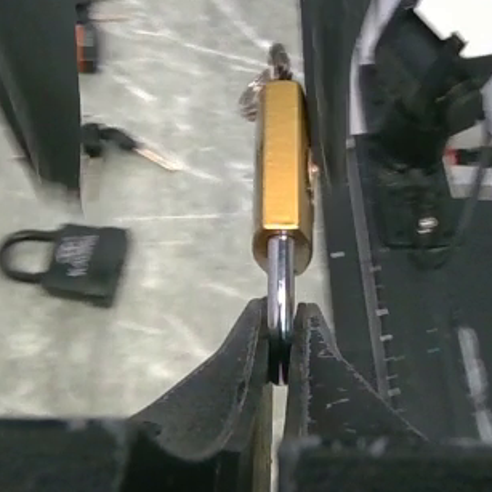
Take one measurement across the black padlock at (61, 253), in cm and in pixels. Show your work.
True size ~ 5.0 cm
Edge pixels: (52, 293), (69, 225)
Size in the image = sqrt((69 - 52)**2 + (293 - 225)**2) = 70 px
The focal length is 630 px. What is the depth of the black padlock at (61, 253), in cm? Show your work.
Distance from the camera = focal length * true size / size in the image = 630 * 5.0 / 70 = 45.0 cm
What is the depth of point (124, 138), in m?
0.503
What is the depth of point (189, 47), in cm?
58.4
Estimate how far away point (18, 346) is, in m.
0.414
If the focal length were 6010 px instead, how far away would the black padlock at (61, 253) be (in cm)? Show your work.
Distance from the camera = focal length * true size / size in the image = 6010 * 5.0 / 70 = 429.3 cm
